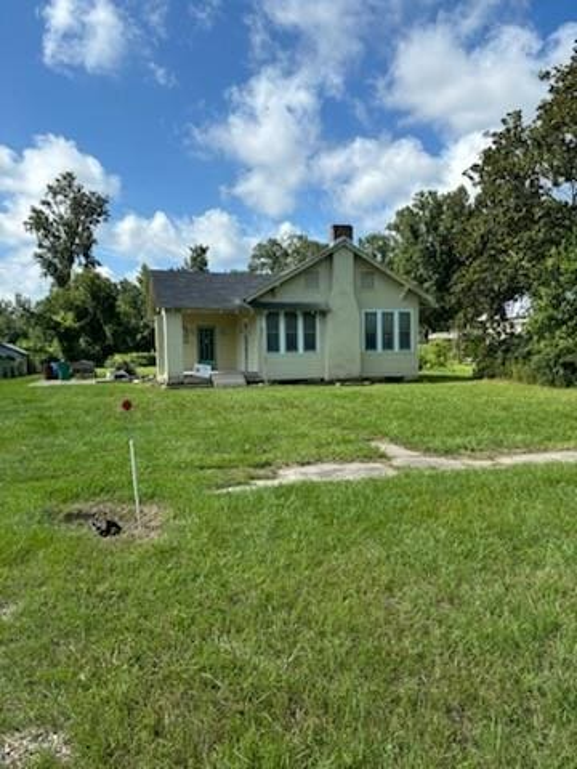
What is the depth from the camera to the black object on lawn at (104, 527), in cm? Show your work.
Opposite edges: (91, 527), (121, 527)
Physical size across the view: about 24.6 cm
Apparent size = 121 - 91 = 30 px
Focal length: about 590 px
Distance = focal length * physical size / apparent size = 590 * 24.6 / 30 = 483.8 cm
